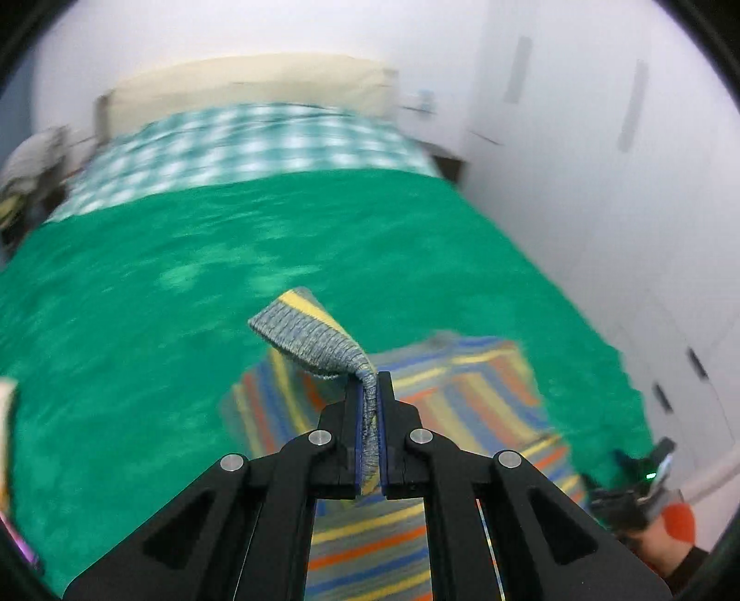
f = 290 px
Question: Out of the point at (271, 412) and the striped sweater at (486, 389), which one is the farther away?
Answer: the striped sweater at (486, 389)

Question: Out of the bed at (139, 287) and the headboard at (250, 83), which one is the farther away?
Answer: the headboard

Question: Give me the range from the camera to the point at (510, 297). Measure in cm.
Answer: about 54.4 cm

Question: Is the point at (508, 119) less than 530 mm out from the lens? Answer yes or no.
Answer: no

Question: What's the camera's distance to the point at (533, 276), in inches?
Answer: about 24.3 in

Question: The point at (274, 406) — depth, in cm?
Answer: about 32.2 cm

